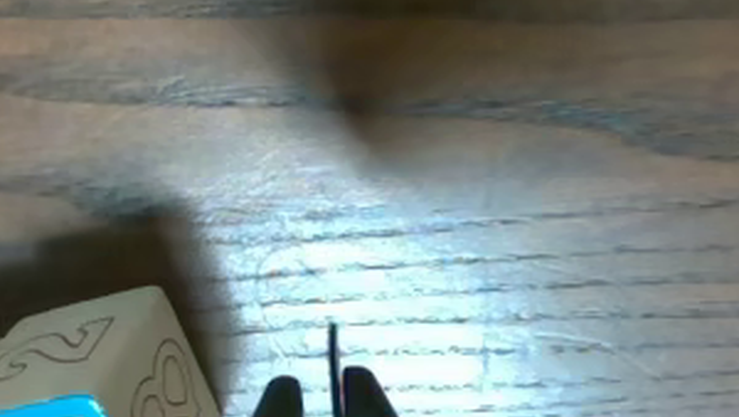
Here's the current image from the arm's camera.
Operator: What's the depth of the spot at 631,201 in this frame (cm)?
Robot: About 12.2 cm from the camera.
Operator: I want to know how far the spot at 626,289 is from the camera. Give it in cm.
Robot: Close to 12.8 cm.
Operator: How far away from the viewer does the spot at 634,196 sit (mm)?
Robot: 122 mm.
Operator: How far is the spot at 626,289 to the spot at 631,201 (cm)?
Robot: Roughly 1.5 cm in a straight line.
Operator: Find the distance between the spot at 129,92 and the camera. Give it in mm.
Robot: The spot at 129,92 sits about 121 mm away.
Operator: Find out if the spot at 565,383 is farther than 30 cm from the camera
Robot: No
